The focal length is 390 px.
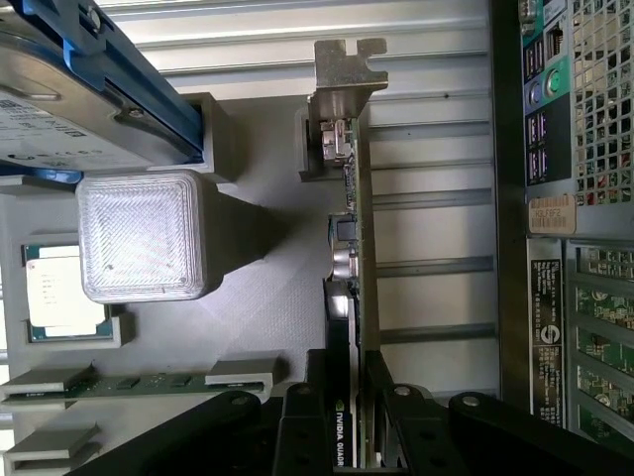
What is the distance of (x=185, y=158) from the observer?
192 mm

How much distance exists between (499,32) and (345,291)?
16.0 cm

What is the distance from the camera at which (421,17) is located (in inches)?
8.78

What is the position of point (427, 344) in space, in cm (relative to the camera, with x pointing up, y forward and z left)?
(-6.0, 22.9, -6.5)

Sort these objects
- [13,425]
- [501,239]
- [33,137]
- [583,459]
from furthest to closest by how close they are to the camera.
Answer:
[13,425] > [501,239] > [33,137] > [583,459]

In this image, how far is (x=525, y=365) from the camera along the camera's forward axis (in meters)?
0.211

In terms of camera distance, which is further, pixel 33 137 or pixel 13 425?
pixel 13 425

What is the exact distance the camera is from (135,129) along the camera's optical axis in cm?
14.6

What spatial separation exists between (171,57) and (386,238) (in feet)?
0.538

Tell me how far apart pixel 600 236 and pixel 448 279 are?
0.087m

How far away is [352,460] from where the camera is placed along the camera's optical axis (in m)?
0.157

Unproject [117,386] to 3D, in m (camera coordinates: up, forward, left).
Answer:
(-0.080, 0.215, 0.111)

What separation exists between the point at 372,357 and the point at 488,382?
114 millimetres

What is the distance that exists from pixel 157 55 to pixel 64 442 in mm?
224

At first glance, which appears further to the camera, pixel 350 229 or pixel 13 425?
pixel 13 425

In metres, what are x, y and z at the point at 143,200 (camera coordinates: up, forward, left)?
(0.009, 0.084, 0.037)

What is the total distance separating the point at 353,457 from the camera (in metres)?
0.157

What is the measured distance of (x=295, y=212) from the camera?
0.729 feet

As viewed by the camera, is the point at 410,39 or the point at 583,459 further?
the point at 410,39

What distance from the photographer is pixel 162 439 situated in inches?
3.44

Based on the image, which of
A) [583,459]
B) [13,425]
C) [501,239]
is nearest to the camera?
[583,459]

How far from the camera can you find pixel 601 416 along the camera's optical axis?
186mm

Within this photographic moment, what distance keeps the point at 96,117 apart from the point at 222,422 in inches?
4.24
